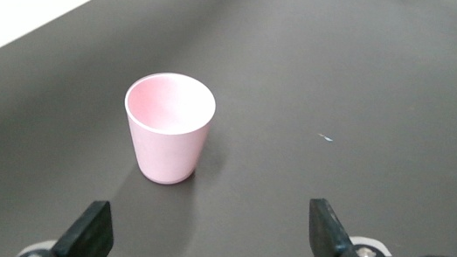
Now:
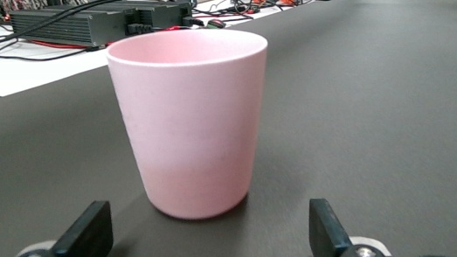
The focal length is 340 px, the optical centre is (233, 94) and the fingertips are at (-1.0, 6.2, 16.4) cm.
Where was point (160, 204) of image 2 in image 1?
[148, 173]
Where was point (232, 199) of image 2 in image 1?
[189, 171]
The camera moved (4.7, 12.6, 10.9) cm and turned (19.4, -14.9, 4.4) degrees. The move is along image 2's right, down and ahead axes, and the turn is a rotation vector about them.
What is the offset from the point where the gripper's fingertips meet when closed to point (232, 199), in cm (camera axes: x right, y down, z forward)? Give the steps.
In image 1: (189, 171)
Lens distortion: small
Without the rotation = (189, 171) rotated by (-19.4, 14.9, -4.4) degrees = (291, 309)
Disparity in y = 309 - 199 = 110 px
Pixels from centre = 309 - 94 = 215 px
Depth = (focal length * move down - pixels from centre * move ahead) / disparity = (340 * 12.6 - 215 * 10.9) / 110 = (4284 - 2343.5) / 110 = 1940.5 / 110 = 17.6 cm
Right of the camera = (x - centre x) * depth / focal length = (232 - 233) * 17.6 / 340 = -0.1 cm
Down from the camera = (y - centre y) * depth / focal length = (199 - 94) * 17.6 / 340 = 5.4 cm
From the fingertips = (right, down, depth) - fingertips = (-0.1, 5.4, 17.6) - (-1.0, 6.2, 16.4) = (0.9, -0.8, 1.2) cm
Would closing now pinch that exact spot? maybe
